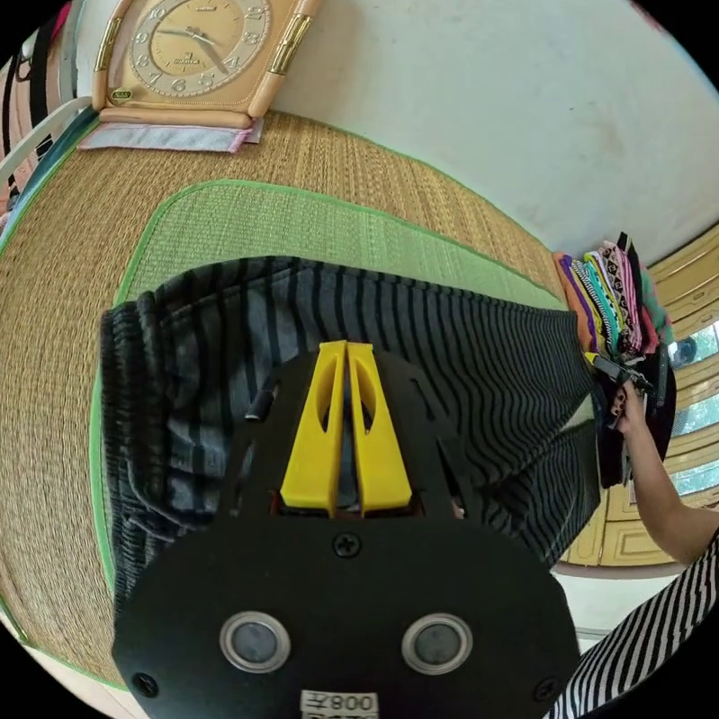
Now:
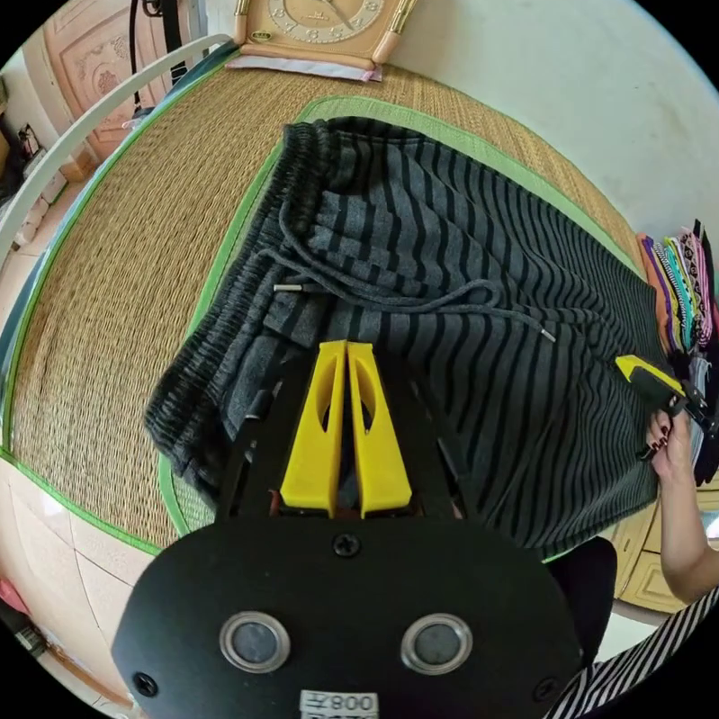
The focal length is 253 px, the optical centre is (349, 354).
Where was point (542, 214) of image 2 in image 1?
[452, 307]
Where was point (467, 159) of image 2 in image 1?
[357, 272]
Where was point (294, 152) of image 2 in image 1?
[116, 385]
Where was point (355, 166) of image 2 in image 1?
[199, 366]
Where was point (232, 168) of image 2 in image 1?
[72, 360]
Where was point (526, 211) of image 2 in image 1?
[434, 314]
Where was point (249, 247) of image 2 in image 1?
[120, 510]
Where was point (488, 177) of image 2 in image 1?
[385, 288]
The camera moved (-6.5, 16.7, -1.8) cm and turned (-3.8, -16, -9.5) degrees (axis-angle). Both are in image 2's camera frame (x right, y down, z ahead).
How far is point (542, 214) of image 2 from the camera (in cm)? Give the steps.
Same point in image 1: (452, 307)
Lens distortion: too large to triangulate
Estimated depth ≈ 29.2 cm
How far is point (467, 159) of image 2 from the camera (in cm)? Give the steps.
Same point in image 1: (357, 272)
Lens distortion: too large to triangulate
Estimated depth ≈ 25.8 cm
